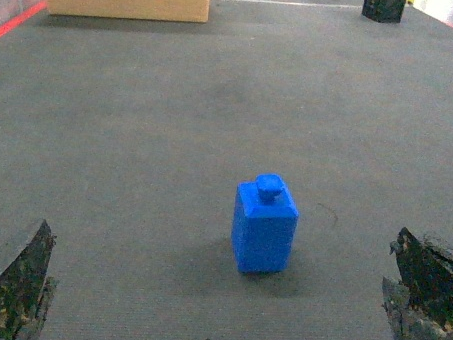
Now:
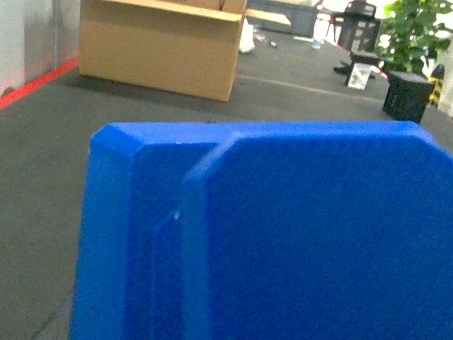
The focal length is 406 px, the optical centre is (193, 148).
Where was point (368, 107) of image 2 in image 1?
[348, 13]
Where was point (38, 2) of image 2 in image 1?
out of view
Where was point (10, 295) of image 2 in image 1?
[25, 210]
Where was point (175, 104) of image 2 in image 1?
[154, 30]
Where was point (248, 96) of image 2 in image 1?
[226, 16]
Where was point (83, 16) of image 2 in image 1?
out of view
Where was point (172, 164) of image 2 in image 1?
moved
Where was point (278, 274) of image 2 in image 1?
on the gripper
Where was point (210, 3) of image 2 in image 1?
out of view
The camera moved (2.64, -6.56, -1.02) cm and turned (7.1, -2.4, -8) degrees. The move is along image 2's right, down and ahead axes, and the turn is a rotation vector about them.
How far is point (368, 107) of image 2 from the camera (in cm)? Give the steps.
Match in image 1: (348, 13)
Lens distortion: small
Without the rotation = (348, 13) rotated by (-7.1, 2.4, 8) degrees = (377, 88)
Shift in y = 88 - 107 = -19 px
Pixels from centre = 88 - 148 = -60 px
Depth = (focal length * move down - pixels from centre * move ahead) / shift = (406 * (-6.56) - (-60) * (-1.02)) / (-19) = (-2663.36 - 61.2) / (-19) = -2724.56 / (-19) = 143.4 cm
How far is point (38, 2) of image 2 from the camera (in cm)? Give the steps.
Match in image 1: out of view, so can't triangulate
Depth: about 109.6 cm
